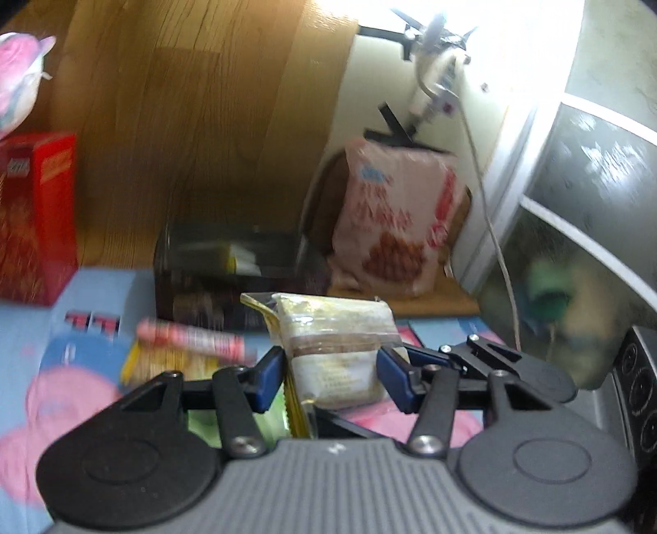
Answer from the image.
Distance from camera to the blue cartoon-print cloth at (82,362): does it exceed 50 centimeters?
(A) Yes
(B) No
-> (B)
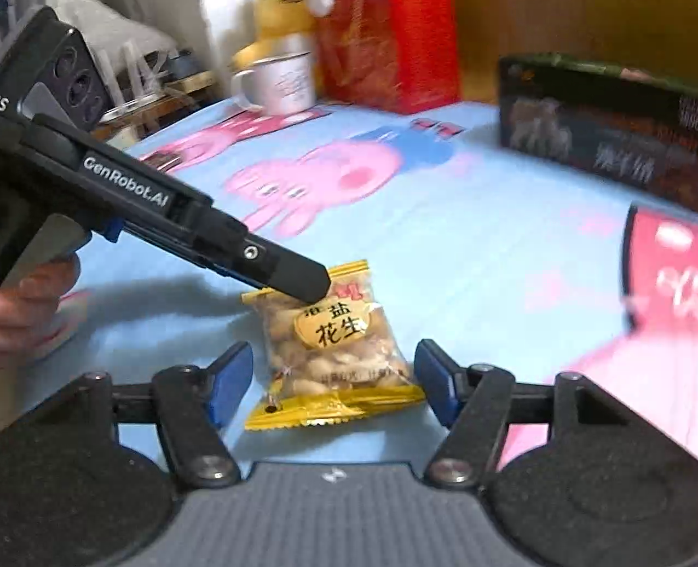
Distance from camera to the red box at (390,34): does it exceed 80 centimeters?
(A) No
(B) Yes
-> (A)
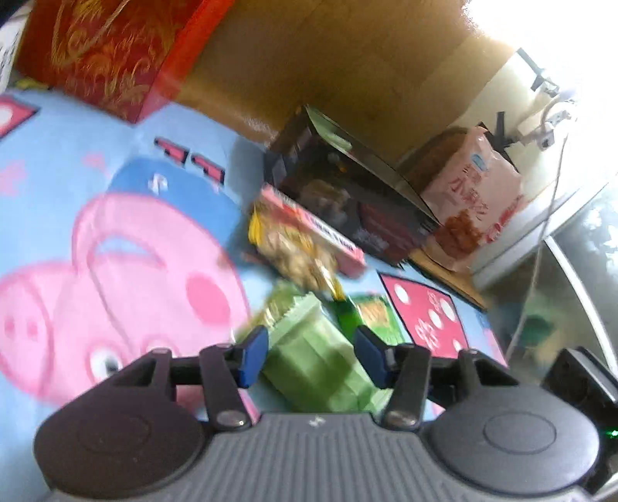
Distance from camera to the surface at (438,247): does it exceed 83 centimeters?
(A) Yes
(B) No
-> (B)
